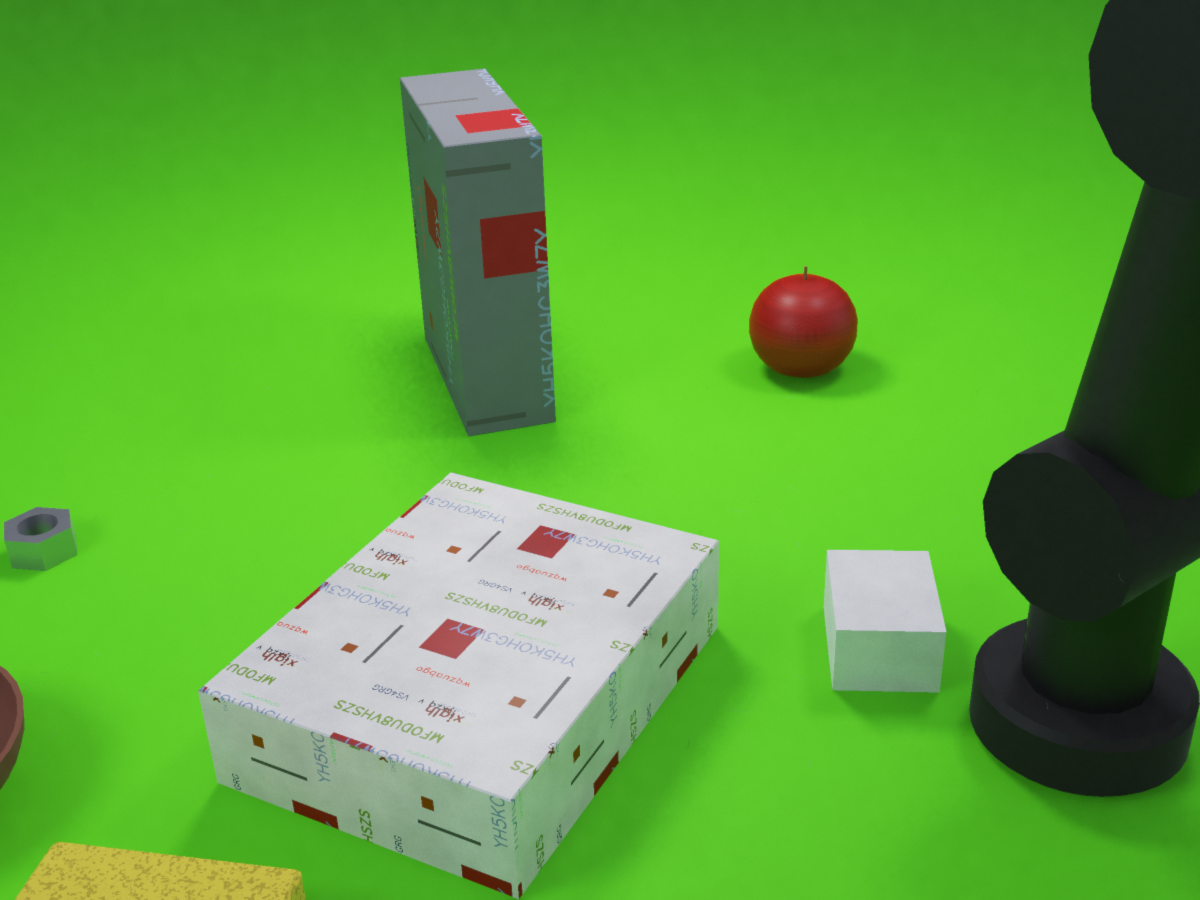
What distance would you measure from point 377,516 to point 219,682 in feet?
0.81

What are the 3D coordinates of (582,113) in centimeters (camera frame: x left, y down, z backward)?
(2.0, -38.3, -165.9)

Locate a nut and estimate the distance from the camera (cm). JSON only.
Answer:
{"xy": [40, 538], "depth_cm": 87.7}

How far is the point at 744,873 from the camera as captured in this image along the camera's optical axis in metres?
0.66

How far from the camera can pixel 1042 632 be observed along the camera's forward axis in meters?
0.69

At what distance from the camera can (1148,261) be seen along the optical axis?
57.7 cm

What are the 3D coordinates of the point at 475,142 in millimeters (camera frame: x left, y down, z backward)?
(78, -193, -914)

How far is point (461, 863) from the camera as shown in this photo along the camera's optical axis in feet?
2.14

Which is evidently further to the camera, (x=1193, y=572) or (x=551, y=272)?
(x=551, y=272)

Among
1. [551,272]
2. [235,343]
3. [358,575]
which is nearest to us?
[358,575]

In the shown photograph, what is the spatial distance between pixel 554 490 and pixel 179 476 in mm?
254

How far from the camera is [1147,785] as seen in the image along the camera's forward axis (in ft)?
2.25

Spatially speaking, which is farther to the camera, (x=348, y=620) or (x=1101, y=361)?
(x=348, y=620)

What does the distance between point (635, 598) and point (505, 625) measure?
2.68 inches

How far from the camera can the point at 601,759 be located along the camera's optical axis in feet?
2.29

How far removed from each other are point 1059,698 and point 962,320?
514mm

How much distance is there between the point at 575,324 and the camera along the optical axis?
1.17 metres

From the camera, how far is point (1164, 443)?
1.996ft
